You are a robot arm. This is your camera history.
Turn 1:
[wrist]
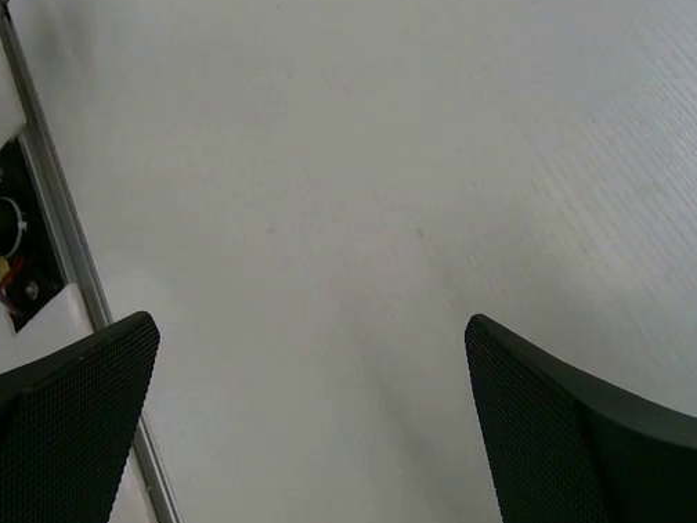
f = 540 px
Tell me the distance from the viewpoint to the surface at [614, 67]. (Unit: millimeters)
approx. 289 millimeters

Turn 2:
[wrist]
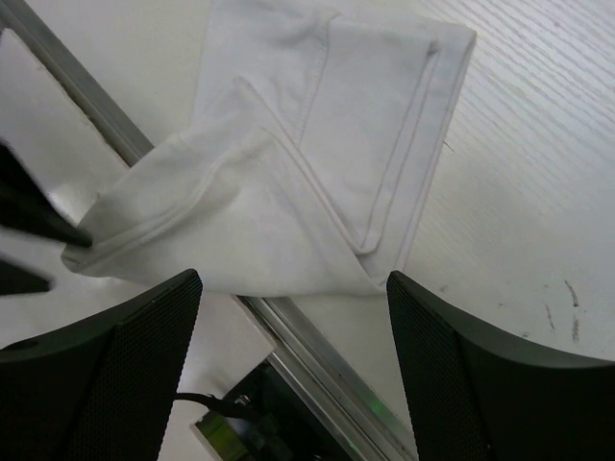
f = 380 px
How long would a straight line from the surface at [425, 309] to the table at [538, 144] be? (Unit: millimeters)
approx. 163 millimeters

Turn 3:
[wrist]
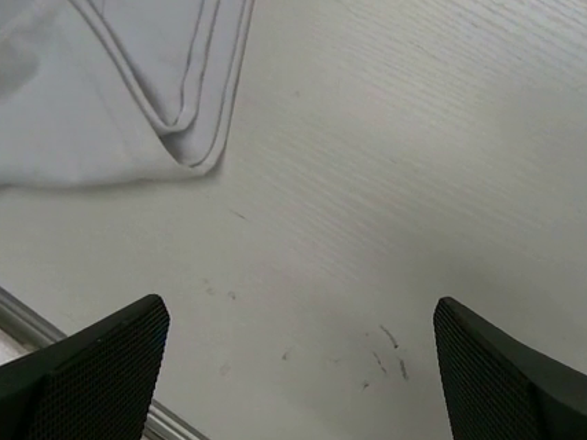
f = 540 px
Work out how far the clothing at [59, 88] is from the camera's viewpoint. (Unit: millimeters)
approx. 361 millimeters

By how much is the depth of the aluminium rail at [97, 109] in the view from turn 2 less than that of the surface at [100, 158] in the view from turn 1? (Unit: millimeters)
181 millimeters

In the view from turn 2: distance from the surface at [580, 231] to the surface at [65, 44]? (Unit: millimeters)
approx. 442 millimeters

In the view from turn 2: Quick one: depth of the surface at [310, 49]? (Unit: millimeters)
approx. 255 millimeters

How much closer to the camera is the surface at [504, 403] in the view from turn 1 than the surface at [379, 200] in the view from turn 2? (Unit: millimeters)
132 millimeters

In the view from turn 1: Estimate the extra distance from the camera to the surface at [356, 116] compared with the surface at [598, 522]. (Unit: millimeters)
approx. 296 millimeters

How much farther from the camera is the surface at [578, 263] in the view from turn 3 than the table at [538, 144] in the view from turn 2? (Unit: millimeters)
54 millimeters

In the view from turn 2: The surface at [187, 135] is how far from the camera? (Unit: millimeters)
approx. 286 millimeters

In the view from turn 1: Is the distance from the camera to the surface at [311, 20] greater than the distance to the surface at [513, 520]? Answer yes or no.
yes

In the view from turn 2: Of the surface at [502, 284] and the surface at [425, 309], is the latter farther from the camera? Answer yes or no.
no

